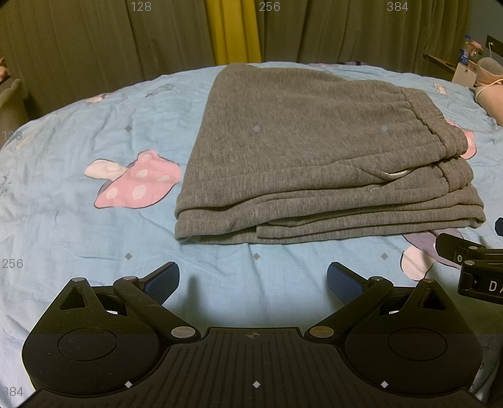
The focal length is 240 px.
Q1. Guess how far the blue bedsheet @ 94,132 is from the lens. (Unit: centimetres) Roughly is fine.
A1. Maybe 34 cm.

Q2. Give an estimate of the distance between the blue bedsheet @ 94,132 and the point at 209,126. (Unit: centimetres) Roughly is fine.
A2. About 26 cm, straight-line.

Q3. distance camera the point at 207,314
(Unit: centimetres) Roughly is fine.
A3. Roughly 16 cm from the viewpoint.

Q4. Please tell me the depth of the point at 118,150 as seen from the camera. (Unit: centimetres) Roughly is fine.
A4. About 29 cm from the camera.

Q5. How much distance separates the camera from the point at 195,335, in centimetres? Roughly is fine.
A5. Looks like 6 cm.

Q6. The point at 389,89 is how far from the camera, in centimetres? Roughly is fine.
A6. The point at 389,89 sits about 26 cm away.

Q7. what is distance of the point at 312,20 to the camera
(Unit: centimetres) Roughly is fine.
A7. 90 cm or so.

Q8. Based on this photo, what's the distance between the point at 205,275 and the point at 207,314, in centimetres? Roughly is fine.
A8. Roughly 3 cm in a straight line.

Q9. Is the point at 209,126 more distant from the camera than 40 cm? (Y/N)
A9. N

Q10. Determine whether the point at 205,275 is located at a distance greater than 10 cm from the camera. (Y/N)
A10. Y

